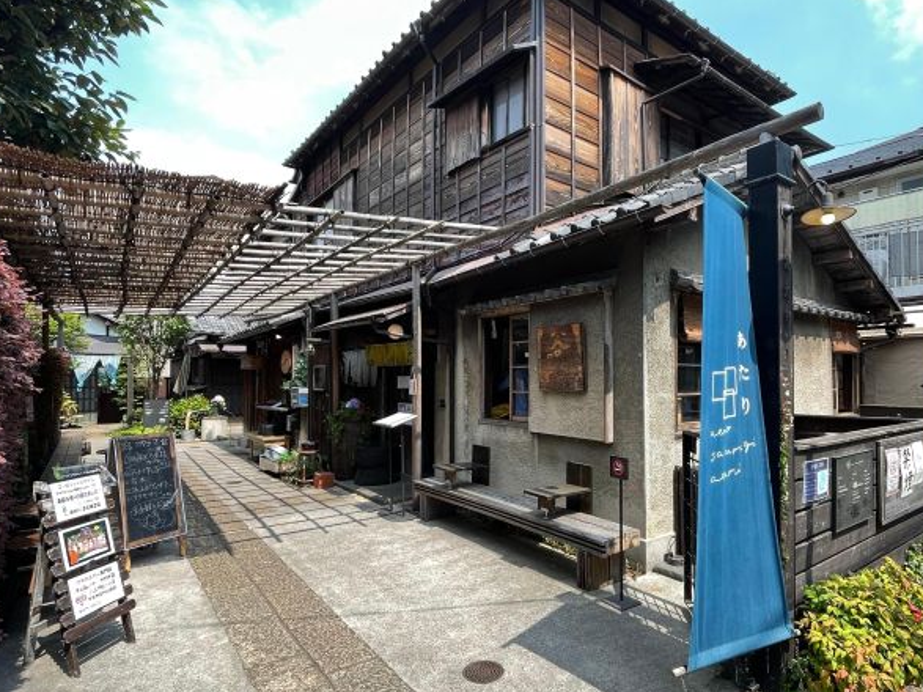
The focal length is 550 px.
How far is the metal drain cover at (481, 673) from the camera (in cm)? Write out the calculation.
Edge pixels: (462, 672), (505, 672)
Real size ≈ 32.8 cm
Size in the image = 505 − 462 = 43 px
Distance from the camera = focal length × real size / size in the image = 550 × 32.8 / 43 = 419.5 cm
